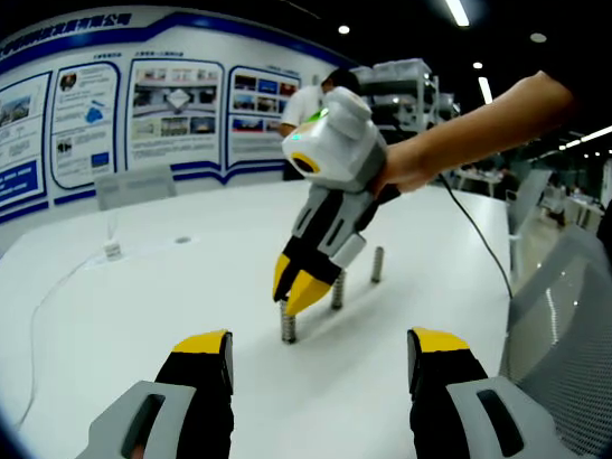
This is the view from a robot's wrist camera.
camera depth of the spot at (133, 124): 149.1 centimeters
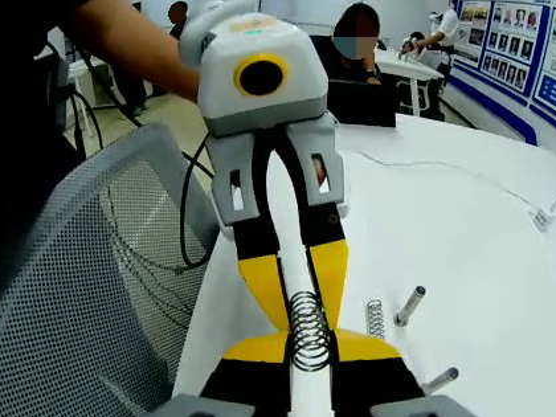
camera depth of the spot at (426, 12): 326.1 centimeters
